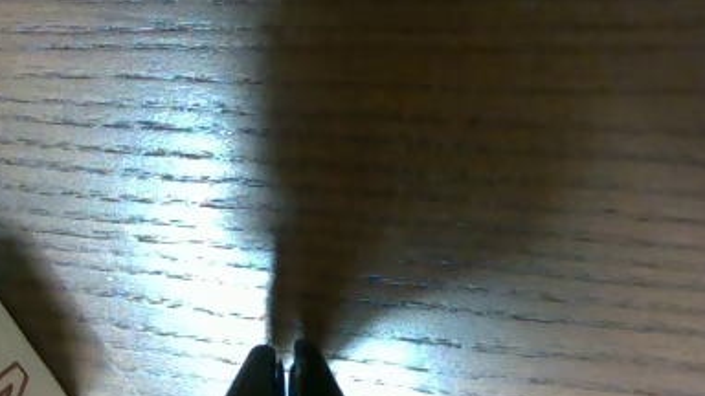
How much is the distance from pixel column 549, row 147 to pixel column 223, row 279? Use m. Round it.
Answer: That's roughly 0.05 m.
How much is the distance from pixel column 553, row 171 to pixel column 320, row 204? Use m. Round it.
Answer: That's roughly 0.03 m.
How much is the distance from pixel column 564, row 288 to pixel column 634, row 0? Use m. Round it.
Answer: That's roughly 0.04 m.
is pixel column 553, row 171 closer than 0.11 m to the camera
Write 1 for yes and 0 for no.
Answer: 1
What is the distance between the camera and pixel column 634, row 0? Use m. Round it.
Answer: Roughly 0.07 m from the viewpoint.
